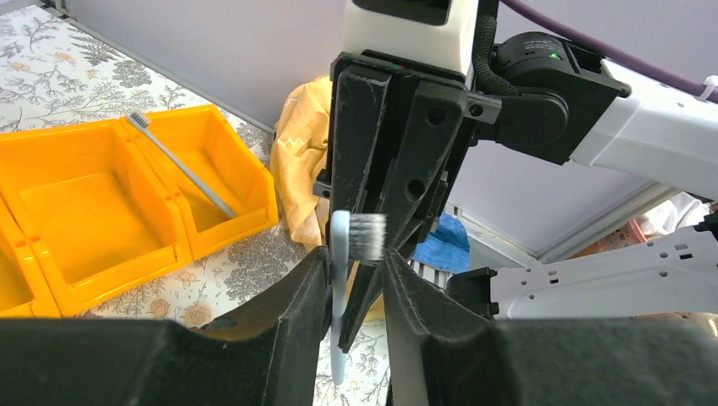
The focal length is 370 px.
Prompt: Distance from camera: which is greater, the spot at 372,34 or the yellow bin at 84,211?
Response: yellow bin at 84,211

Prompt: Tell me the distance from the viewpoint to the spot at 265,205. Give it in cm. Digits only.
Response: 47.0

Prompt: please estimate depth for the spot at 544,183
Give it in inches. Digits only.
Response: 25.9

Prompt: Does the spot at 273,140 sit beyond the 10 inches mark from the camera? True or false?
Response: True

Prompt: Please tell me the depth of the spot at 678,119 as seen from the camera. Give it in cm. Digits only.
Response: 21.3

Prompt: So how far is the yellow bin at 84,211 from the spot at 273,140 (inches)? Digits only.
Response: 11.3

